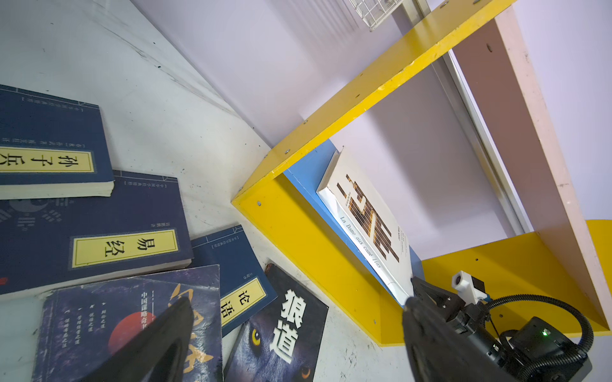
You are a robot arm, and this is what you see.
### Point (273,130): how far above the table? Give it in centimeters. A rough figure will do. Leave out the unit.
2

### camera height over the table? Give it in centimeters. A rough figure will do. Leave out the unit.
32

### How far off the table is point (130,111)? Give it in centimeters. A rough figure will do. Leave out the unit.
0

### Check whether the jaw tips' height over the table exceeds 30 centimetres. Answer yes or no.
No

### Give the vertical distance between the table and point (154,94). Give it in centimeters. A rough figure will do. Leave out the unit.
0

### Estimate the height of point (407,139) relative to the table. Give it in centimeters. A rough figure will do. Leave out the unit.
27

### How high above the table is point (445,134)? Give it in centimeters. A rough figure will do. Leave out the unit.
34

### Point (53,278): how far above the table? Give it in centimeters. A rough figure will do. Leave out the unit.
2

